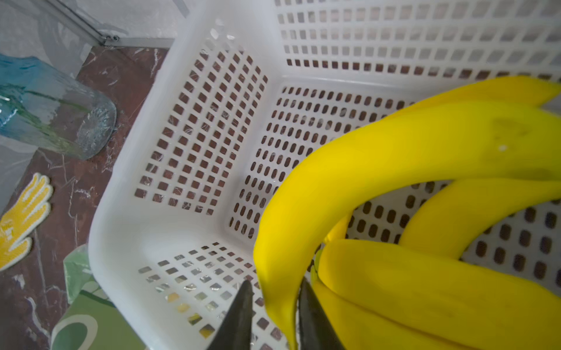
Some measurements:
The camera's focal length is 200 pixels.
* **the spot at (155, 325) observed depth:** 10.7 centimetres
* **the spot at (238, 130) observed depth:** 21.5 centimetres
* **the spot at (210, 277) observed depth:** 15.1 centimetres
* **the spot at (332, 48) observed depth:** 18.6 centimetres
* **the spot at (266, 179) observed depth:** 21.3 centimetres
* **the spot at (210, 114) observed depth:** 26.5 centimetres
